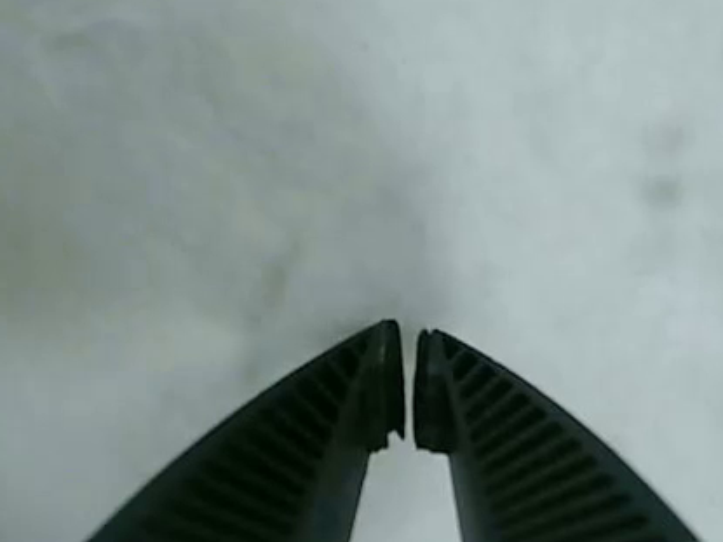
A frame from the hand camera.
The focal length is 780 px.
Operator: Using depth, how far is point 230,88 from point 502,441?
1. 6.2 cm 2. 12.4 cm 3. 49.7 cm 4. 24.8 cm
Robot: 1.
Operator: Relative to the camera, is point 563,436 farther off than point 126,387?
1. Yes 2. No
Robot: 2.
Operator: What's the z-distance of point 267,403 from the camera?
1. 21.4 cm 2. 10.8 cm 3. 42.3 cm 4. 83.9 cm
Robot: 2.
